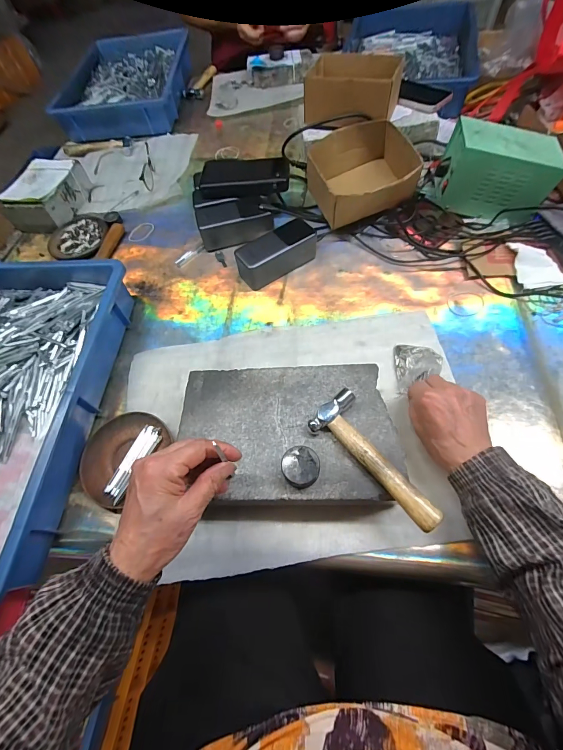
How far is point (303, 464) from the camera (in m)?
0.327
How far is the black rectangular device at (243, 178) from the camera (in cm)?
59.3
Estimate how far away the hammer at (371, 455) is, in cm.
33.7
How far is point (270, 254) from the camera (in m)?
0.516
